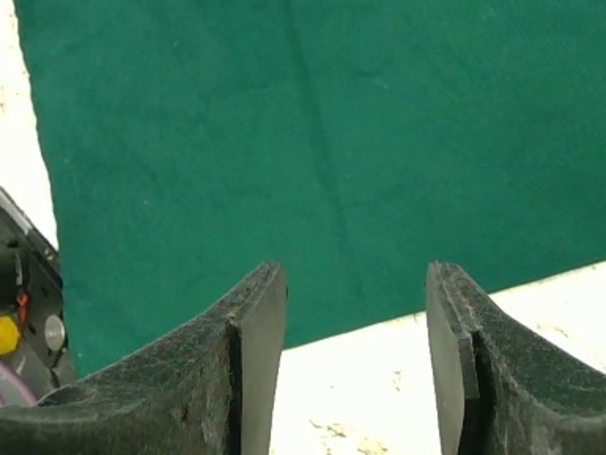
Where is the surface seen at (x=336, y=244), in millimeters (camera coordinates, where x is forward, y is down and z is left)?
(359, 10, -20)

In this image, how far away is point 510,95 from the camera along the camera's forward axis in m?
0.288

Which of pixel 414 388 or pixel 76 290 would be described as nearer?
pixel 414 388

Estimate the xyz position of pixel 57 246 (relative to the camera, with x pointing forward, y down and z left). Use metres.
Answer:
(0.564, 0.015, 0.209)

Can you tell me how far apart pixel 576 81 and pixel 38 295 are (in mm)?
485

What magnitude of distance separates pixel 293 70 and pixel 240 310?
290 millimetres

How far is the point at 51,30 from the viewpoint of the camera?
559mm

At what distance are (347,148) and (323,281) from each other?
78 mm

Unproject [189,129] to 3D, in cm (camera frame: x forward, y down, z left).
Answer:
(44.2, -6.8, 7.8)

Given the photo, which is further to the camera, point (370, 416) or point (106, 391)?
point (370, 416)

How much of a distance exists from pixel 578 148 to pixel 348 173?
0.131 metres

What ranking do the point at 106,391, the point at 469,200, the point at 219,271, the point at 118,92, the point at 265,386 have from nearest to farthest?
the point at 106,391 → the point at 265,386 → the point at 469,200 → the point at 219,271 → the point at 118,92

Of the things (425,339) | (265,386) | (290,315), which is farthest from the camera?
(290,315)

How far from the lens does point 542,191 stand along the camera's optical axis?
27.9 centimetres

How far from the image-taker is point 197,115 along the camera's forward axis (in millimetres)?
436

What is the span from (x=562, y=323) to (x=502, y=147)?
88 mm

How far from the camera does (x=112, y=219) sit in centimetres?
50.0

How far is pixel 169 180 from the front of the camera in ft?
1.494

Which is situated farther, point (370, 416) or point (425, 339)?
point (370, 416)

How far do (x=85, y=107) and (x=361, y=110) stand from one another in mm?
275

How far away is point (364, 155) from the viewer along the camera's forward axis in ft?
1.132

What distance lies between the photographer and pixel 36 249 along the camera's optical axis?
585mm

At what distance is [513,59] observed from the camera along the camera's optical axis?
28.6 cm
